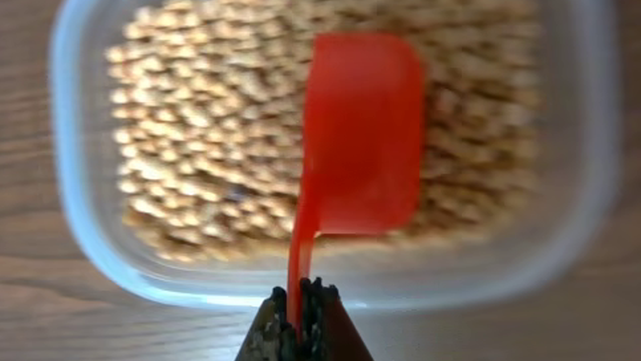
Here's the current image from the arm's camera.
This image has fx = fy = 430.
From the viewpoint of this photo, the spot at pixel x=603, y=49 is 187 mm away.
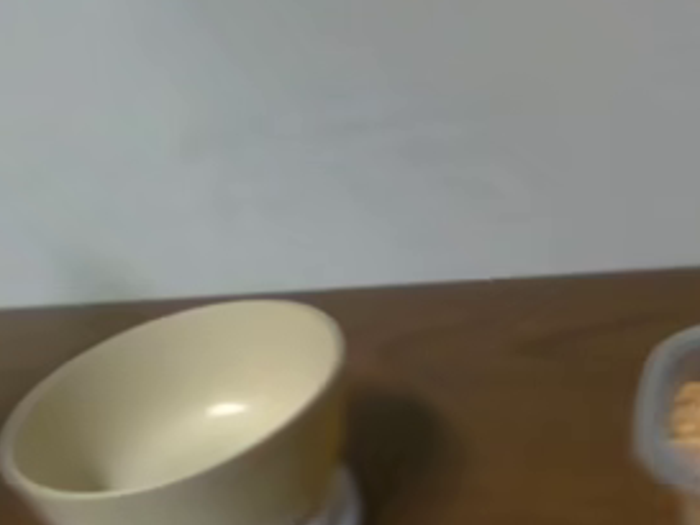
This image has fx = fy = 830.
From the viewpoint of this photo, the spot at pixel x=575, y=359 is 525 mm away.
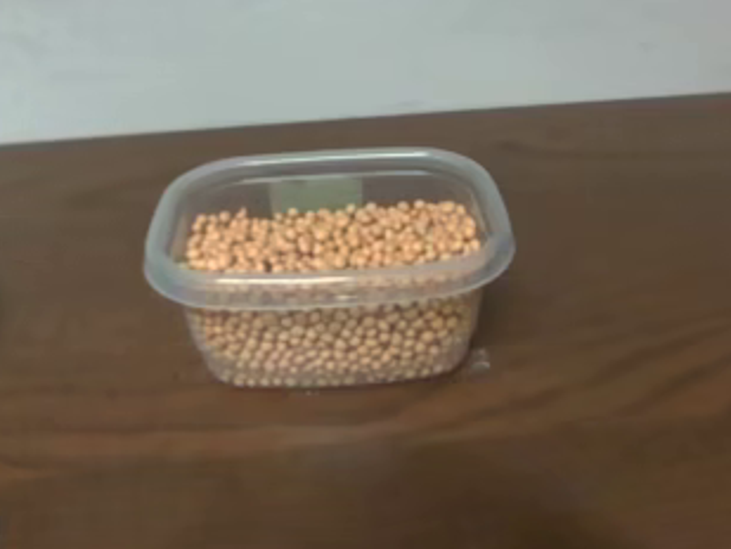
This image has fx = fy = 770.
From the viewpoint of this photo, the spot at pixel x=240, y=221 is 381 mm away.
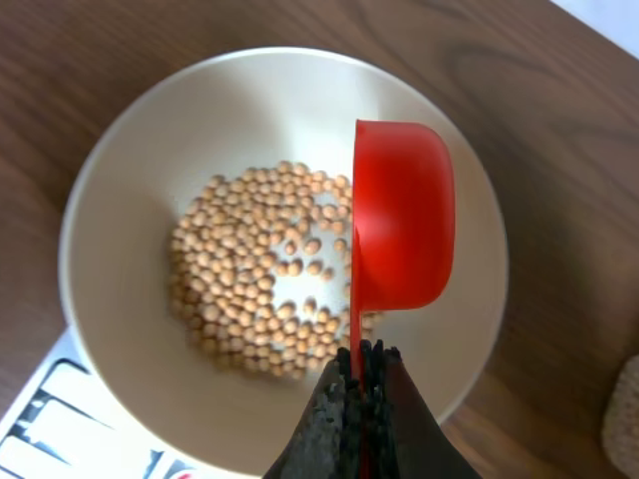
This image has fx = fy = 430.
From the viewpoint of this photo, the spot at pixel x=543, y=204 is 301 mm away.
